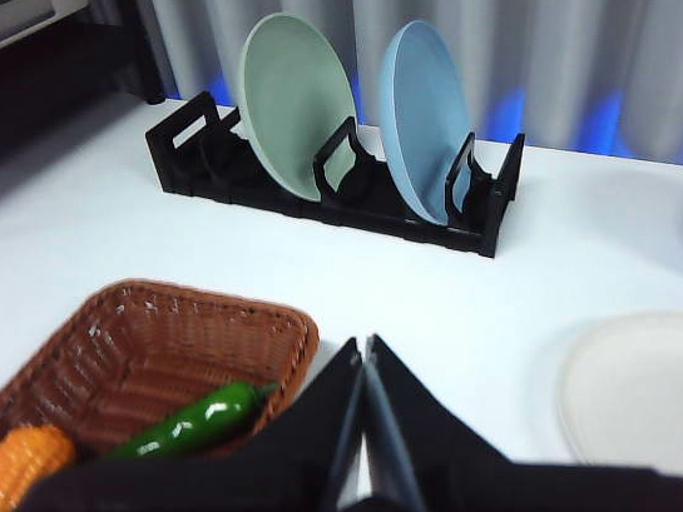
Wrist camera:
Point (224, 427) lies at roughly 39.0 centimetres from the camera.
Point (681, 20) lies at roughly 56.5 centimetres from the camera.
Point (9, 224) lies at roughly 67.1 centimetres from the camera.
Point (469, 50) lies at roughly 66.9 centimetres from the camera.
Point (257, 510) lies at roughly 5.4 centimetres from the camera.
